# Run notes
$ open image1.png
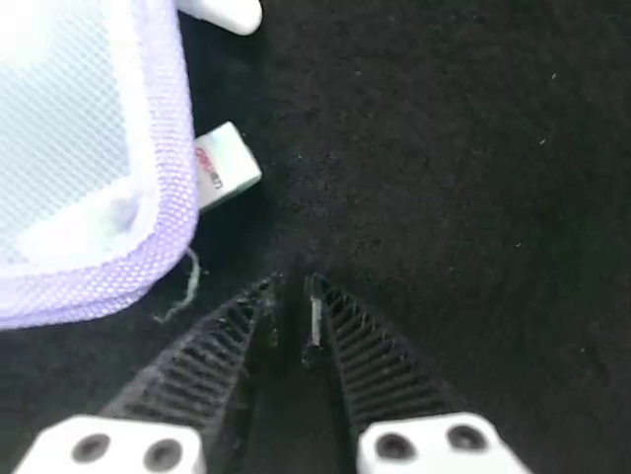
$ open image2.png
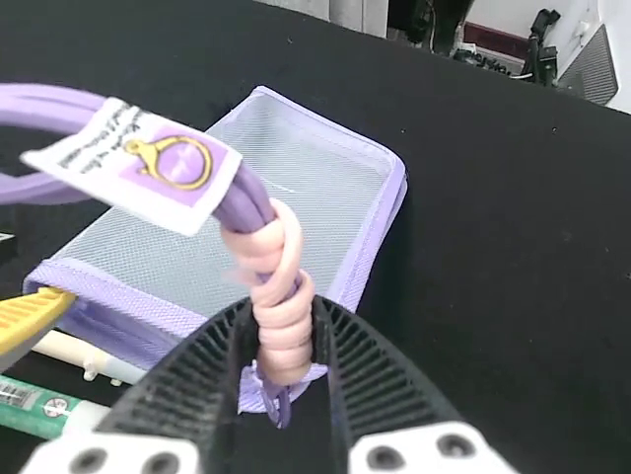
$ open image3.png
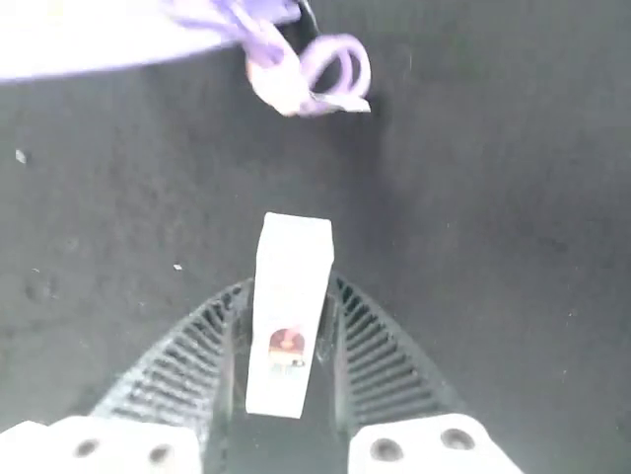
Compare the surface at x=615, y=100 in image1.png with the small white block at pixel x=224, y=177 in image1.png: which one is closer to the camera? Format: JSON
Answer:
{"value": "small white block at pixel x=224, y=177 in image1.png"}
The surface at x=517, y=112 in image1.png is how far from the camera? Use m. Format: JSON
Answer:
{"value_m": 0.15}
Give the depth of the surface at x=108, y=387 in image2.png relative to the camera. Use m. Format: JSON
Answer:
{"value_m": 0.23}
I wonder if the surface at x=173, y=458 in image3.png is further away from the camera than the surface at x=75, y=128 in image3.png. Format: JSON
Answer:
{"value": false}
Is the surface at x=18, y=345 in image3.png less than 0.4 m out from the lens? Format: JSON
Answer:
{"value": true}
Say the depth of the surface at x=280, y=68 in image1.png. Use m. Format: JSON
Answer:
{"value_m": 0.14}
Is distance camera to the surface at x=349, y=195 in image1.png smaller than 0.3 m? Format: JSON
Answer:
{"value": true}
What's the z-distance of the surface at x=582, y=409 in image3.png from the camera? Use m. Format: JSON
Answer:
{"value_m": 0.26}
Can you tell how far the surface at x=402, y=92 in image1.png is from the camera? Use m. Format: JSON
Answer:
{"value_m": 0.15}
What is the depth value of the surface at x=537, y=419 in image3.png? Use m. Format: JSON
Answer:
{"value_m": 0.26}
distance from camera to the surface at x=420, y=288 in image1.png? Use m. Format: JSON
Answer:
{"value_m": 0.15}
